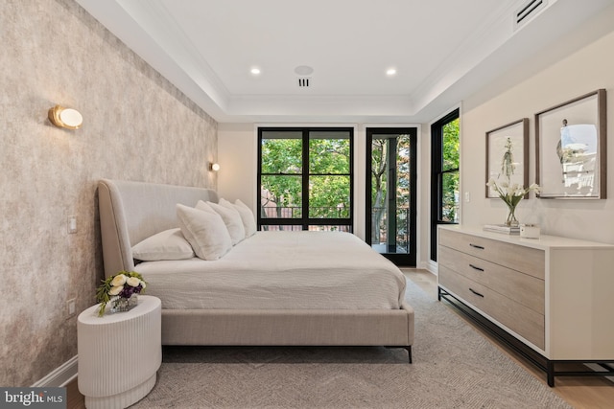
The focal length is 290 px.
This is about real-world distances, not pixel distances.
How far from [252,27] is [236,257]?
79.9 inches

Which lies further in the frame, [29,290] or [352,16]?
[352,16]

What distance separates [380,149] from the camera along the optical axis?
4.89m

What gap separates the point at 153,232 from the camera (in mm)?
2451

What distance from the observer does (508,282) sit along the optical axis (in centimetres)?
207

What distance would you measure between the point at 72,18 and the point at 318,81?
2.53 m

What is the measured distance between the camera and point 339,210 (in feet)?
16.1

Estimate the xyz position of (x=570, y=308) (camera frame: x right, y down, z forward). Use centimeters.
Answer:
(157, 62, 171)

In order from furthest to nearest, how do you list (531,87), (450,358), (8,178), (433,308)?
(433,308) → (531,87) → (450,358) → (8,178)

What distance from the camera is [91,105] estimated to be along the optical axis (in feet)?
6.55

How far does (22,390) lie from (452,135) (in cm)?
490

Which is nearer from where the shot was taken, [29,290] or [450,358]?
[29,290]

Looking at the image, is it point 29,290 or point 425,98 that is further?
point 425,98

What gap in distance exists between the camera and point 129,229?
2.15m

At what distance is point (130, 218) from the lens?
7.16 feet

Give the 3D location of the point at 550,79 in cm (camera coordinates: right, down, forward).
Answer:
(195, -101, 230)

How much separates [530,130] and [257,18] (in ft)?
8.40

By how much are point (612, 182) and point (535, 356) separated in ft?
4.21

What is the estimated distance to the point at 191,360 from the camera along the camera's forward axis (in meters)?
2.01

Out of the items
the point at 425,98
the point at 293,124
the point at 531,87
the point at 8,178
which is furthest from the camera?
the point at 293,124

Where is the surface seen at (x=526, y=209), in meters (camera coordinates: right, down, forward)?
(1.95, 0.04, 2.54)

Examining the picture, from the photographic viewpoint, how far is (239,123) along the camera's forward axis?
477cm

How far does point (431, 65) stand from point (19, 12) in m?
3.47
